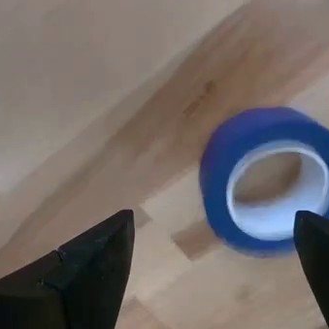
The purple tape at x=277, y=180 — how far ahead of the fingertips along the approach axis? Answer: About 0.043 m.
Do you need to move left to be aligned with the purple tape at x=277, y=180? Answer: No.
For alignment with the purple tape at x=277, y=180, how much vertical motion in the tool frame does the gripper need? Answer: 0.001 m up.
